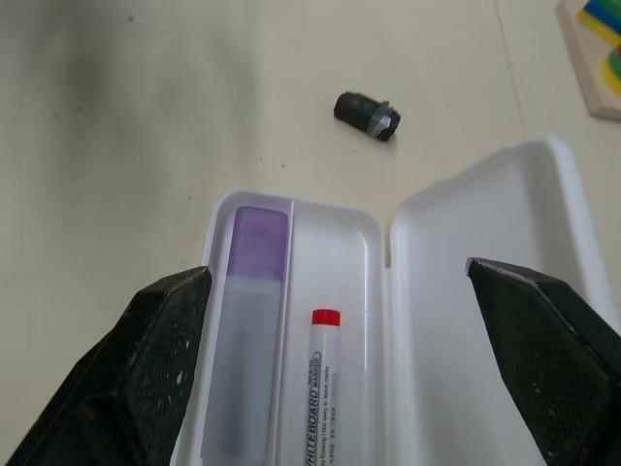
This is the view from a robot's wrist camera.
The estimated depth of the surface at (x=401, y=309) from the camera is 7.7 inches.
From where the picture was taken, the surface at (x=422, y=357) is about 7.2 inches away.
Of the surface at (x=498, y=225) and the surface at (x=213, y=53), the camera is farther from the surface at (x=213, y=53).
